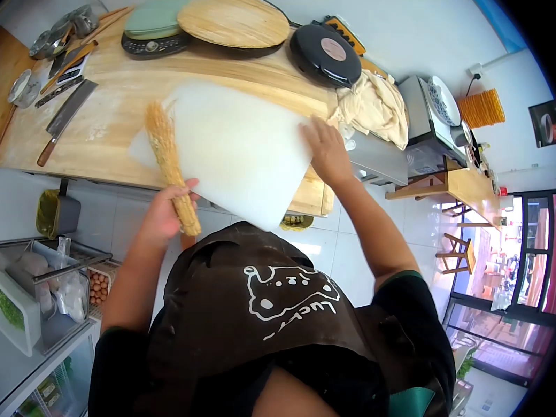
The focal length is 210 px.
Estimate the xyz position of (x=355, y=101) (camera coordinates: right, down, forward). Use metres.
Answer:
(0.290, -0.380, 0.665)

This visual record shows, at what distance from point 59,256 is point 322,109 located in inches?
54.37

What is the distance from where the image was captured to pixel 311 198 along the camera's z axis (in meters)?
0.613

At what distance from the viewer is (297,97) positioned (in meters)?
0.633

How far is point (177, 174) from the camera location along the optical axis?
0.389 m

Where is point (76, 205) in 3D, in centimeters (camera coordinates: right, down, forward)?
(-140.1, -4.0, 100.7)

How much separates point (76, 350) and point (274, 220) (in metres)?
1.244

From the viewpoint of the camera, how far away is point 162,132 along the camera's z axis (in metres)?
0.367

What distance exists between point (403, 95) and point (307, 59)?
603 mm

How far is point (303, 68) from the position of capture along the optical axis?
0.616 meters

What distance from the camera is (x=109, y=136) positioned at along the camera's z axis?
17.67 inches

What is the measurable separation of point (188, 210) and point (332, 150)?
1.036 feet

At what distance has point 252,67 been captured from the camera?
59.7 cm

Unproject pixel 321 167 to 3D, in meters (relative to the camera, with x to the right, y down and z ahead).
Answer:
(0.092, -0.087, 0.441)

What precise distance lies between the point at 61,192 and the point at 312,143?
5.411 feet

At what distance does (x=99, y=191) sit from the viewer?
3.497 ft

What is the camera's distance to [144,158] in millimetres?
469

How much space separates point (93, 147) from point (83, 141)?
0.051 m
